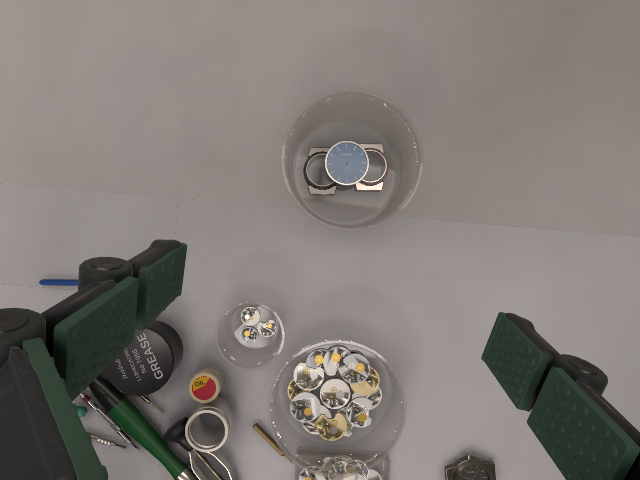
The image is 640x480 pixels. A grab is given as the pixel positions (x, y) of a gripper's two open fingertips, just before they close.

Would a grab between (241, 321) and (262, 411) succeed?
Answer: No

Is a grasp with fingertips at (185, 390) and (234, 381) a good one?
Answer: Yes

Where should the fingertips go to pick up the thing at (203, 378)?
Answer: [[181, 432], [242, 379]]

